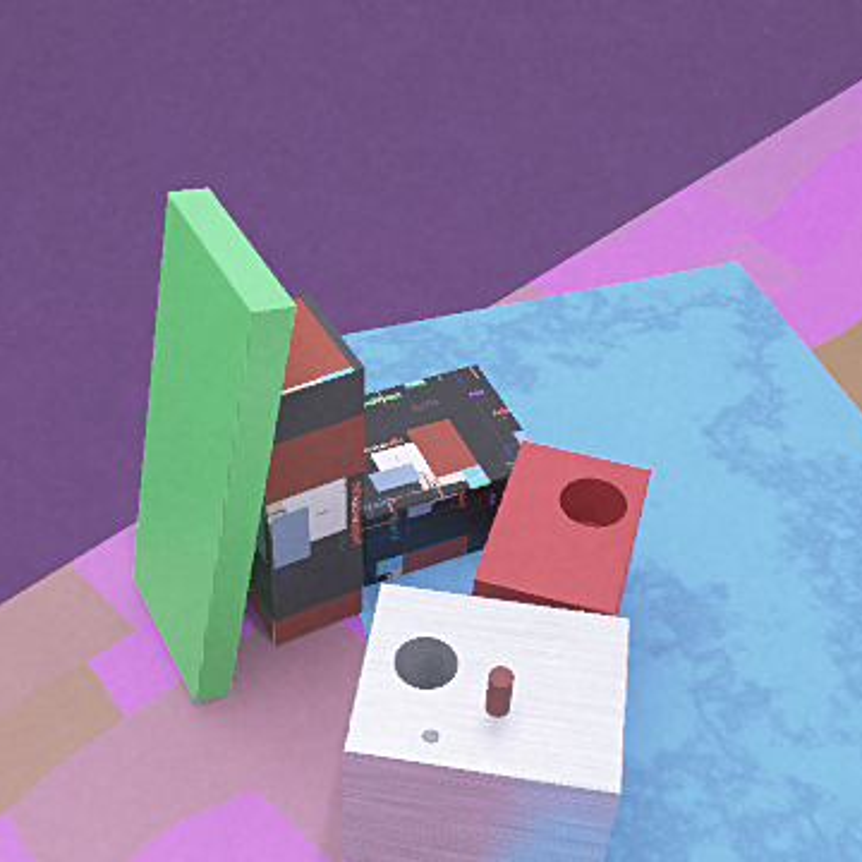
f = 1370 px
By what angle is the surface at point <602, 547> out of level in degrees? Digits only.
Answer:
0
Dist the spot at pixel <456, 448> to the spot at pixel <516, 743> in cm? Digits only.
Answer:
17.2
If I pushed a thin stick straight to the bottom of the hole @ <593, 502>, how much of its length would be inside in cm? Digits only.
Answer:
2.5
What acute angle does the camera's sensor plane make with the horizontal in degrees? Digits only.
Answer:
46
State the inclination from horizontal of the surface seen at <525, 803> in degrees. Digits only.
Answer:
90
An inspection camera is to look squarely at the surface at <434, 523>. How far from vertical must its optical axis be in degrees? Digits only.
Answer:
90
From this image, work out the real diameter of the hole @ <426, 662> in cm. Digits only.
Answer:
2.2
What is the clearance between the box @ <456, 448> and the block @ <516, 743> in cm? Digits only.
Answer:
6.3
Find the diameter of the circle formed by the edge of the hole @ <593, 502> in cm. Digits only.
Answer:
2.6
